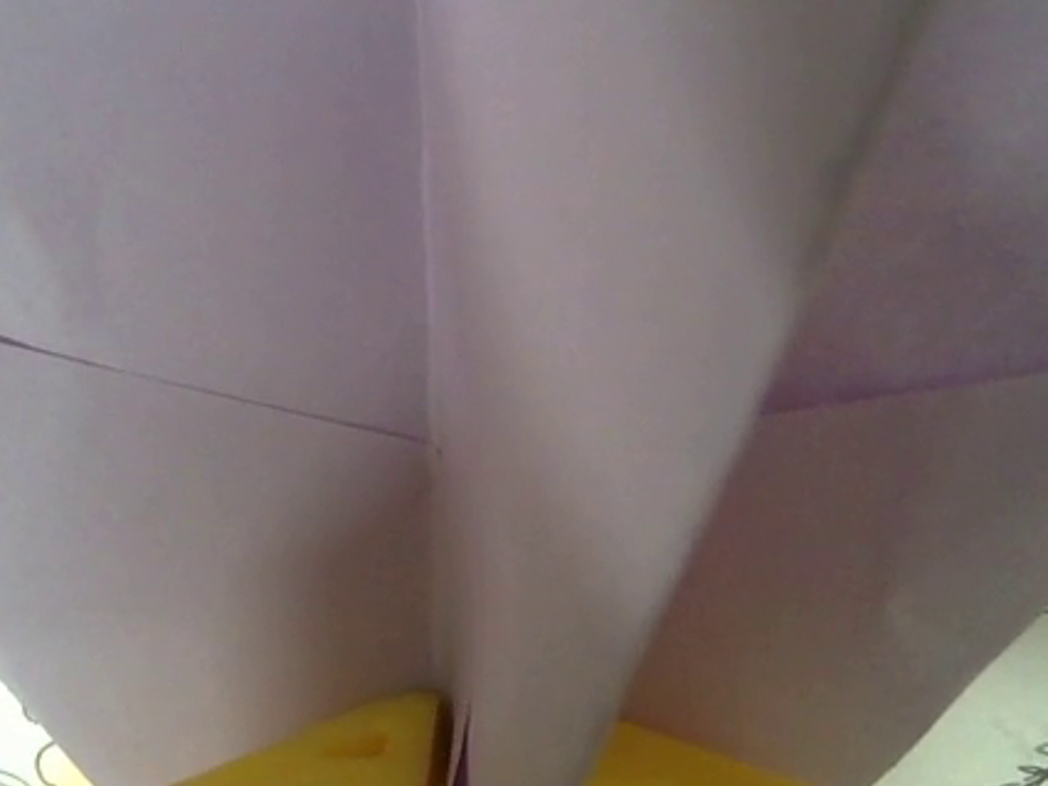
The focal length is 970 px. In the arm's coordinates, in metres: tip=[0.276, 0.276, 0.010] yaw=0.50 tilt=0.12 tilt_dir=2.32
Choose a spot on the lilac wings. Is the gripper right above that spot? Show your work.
Lilac wings: pixel (149, 220)
Spot straight below the gripper: (461, 732)
Error right in the image ≈ -0.024 m
Error up in the image ≈ 0.051 m
Image right, in the arm's axes = (cos(yaw), sin(yaw)) = (cos(0.50), sin(0.50)) = (0.878, 0.479)
Image up, in the arm's axes = (-sin(yaw), cos(yaw)) = (-0.479, 0.878)
Move = error right × image right + error up × image up = -0.024 × (0.878, 0.479) + 0.051 × (-0.479, 0.878) = (-0.046, 0.033) m
Goal = tip + move = (0.276, 0.276) + (-0.046, 0.033) = (0.230, 0.309) m
Distance to move = √((-0.046)² + 0.033²) = 0.057 m
Lined up (within 0.02 m)? 0.057 ≥ 0.02, so no
